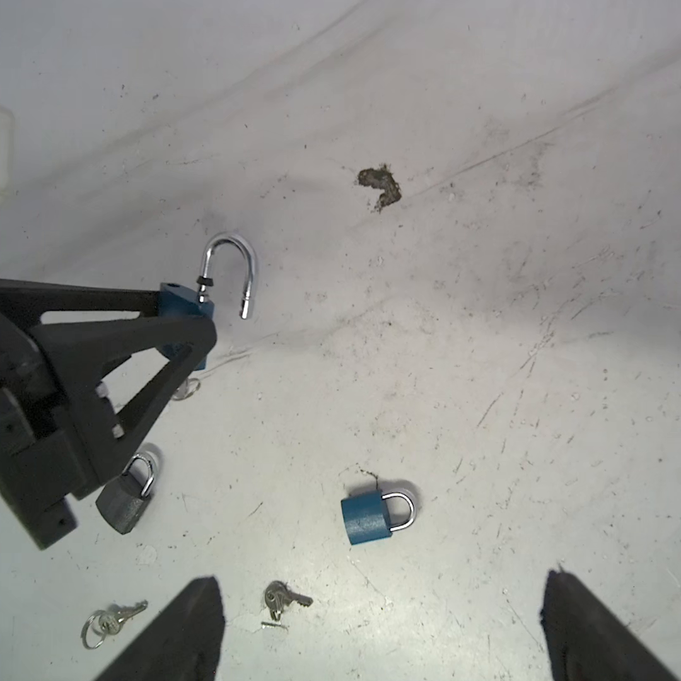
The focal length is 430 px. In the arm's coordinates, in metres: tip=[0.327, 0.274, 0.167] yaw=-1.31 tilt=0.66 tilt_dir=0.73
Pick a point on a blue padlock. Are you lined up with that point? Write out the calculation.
Blue padlock: pixel (366, 512)
Where the gripper would land if lowered vertically: (461, 481)
Gap right in the picture ~ -0.052 m
Gap up in the picture ~ -0.016 m
Picture right, in the arm's axes = (cos(yaw), sin(yaw)) = (cos(-1.31), sin(-1.31)) = (0.258, -0.966)
Picture up, in the arm's axes = (-sin(yaw), cos(yaw)) = (0.966, 0.258)
Move = gap right * picture right + gap up * picture up = -0.052 * (0.258, -0.966) + (-0.016) * (0.966, 0.258) = (-0.029, 0.046) m
Goal = tip + move = (0.327, 0.274) + (-0.029, 0.046) = (0.298, 0.320) m
Length of the move = sqrt((-0.029)**2 + 0.046**2) = 0.054 m
Lined up (within 0.02 m)? 0.054 >= 0.02, so no
